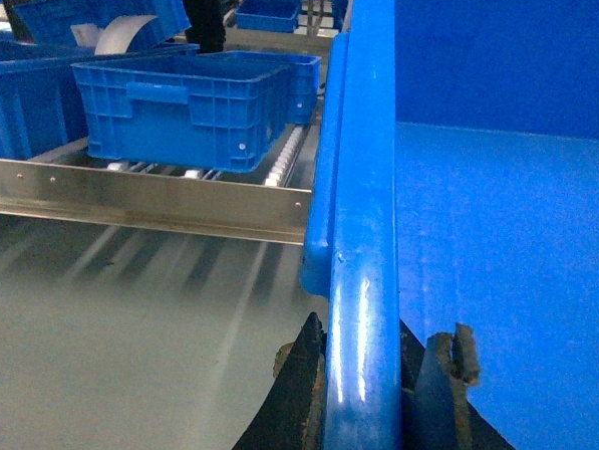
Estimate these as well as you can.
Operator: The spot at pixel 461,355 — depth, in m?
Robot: 0.066 meters.
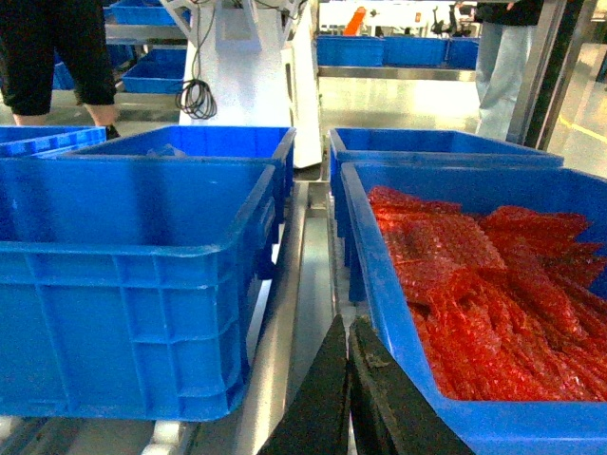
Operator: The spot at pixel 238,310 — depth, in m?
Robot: 0.326 meters.
